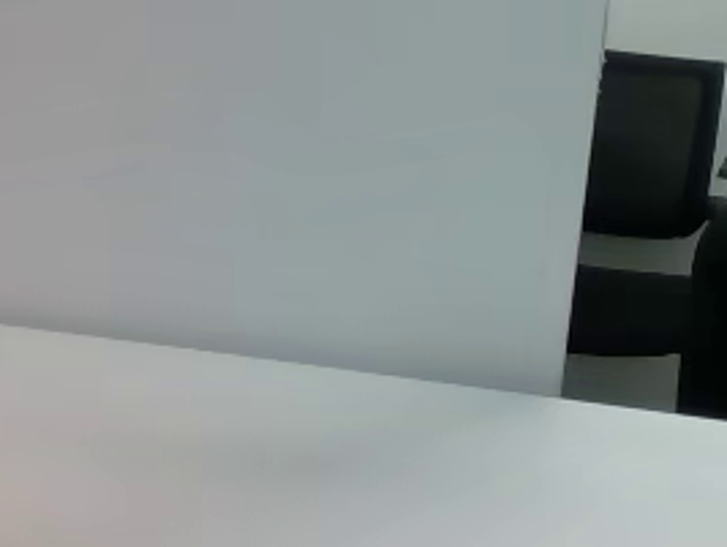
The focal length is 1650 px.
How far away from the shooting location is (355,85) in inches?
31.57

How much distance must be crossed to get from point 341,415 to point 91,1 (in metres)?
0.24

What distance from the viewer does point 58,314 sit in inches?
33.46

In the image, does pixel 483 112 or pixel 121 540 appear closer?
pixel 121 540

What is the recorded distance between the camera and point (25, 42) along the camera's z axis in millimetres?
825

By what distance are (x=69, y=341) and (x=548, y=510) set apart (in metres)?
0.28

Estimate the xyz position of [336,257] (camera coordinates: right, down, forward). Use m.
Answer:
(-0.013, -0.008, 0.820)

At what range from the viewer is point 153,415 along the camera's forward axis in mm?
726

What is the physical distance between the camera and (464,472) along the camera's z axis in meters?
0.69

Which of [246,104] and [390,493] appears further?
[246,104]

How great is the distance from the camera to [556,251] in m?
0.80

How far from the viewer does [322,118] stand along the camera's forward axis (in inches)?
31.80

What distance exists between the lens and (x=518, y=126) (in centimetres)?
79.3

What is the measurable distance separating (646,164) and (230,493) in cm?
205.4

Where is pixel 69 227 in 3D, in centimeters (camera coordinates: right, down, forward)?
(-14.6, -2.3, 84.0)

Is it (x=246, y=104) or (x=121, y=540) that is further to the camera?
(x=246, y=104)

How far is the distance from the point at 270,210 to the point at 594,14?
0.609ft

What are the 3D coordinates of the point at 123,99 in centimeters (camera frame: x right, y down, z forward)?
(-11.7, -8.6, 82.2)

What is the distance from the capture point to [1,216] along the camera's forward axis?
84.5 centimetres

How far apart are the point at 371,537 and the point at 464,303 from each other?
0.737 feet

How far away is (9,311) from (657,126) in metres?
1.88
